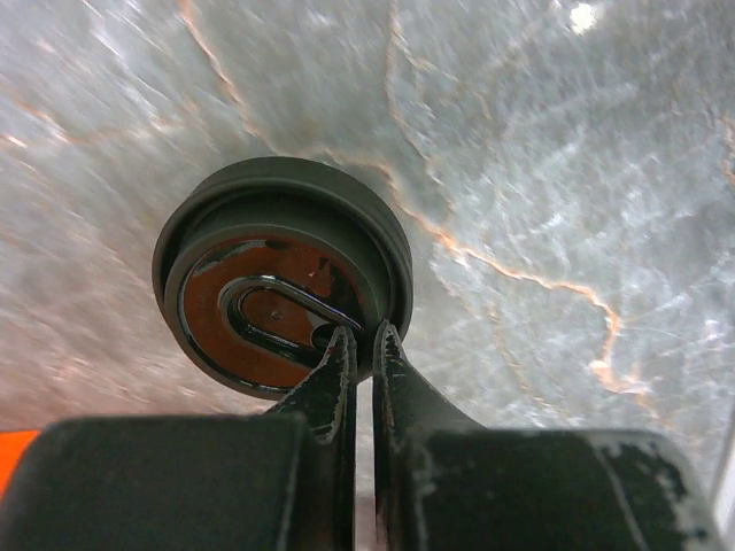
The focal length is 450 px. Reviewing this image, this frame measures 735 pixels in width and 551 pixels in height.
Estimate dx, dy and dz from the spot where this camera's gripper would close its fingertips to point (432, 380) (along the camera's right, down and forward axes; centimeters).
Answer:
(2.9, 3.0, 6.1)

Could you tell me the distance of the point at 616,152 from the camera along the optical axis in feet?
0.482

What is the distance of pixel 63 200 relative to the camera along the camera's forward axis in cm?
16.5

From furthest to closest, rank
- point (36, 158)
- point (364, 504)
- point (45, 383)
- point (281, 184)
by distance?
point (45, 383) → point (36, 158) → point (281, 184) → point (364, 504)

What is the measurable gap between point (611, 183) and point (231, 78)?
130 millimetres

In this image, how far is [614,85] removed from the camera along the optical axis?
0.445 ft

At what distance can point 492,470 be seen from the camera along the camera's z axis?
3.2cm

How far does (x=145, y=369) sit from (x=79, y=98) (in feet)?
0.407

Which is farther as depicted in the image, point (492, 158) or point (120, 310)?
point (120, 310)

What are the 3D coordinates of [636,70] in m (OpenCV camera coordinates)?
(0.078, -0.062, 0.133)

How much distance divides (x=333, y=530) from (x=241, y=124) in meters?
0.126

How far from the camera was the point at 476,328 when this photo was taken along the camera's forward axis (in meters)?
0.192

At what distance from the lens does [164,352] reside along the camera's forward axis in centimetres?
20.7

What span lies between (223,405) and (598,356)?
0.180m

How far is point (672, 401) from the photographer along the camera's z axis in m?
0.212

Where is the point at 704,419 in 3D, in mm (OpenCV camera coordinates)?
(162, 70, 219)

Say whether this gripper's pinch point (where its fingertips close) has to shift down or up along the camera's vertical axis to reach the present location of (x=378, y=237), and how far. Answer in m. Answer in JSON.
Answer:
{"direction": "up", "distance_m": 0.031}

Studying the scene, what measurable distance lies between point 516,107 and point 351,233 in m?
0.065

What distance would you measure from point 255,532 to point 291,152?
137 mm

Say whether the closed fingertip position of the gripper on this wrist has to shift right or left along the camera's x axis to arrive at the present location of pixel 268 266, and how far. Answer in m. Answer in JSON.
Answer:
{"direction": "left", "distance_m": 0.030}

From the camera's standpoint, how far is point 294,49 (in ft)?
0.438

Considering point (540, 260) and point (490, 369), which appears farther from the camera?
point (490, 369)

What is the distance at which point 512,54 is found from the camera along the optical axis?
13.2cm

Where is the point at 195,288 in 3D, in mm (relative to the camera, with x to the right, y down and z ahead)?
(-56, 4, 140)

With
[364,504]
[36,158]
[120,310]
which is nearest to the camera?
[364,504]

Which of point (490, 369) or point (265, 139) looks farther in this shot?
point (490, 369)

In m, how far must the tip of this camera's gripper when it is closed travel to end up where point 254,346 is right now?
0.038
